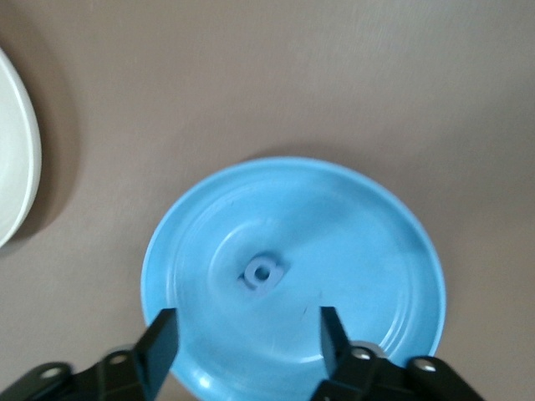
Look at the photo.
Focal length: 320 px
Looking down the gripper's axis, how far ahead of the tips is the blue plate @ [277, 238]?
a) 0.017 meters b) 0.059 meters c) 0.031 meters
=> b
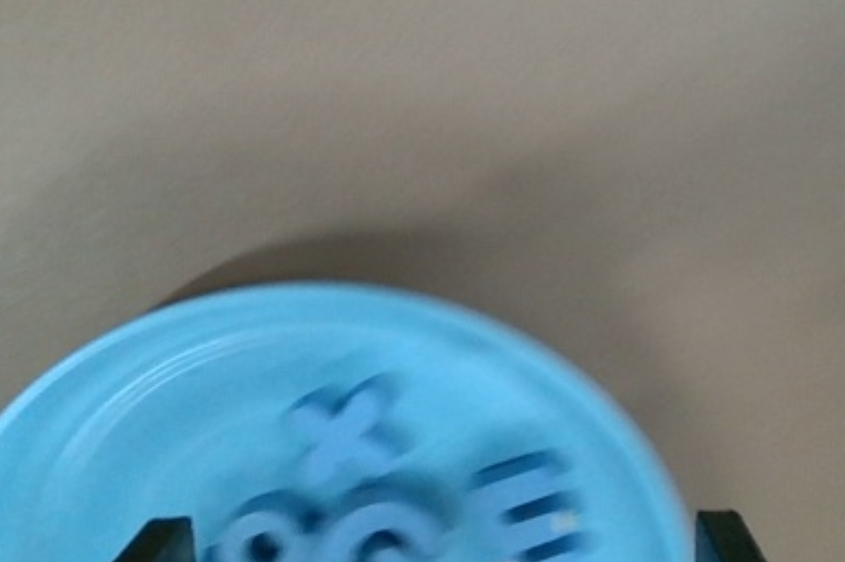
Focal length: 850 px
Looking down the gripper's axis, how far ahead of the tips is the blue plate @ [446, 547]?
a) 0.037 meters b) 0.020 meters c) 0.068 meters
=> c
